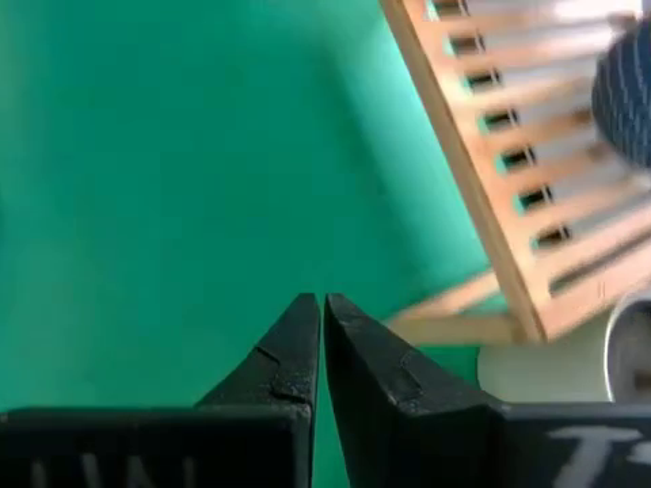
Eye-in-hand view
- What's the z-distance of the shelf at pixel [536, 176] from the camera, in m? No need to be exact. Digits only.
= 0.29
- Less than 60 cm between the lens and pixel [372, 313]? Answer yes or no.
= yes
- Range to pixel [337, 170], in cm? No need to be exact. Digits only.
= 44
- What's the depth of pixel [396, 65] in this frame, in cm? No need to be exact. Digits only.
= 50
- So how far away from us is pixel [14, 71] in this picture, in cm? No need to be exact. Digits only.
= 33
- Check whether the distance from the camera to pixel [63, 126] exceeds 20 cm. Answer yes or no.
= yes
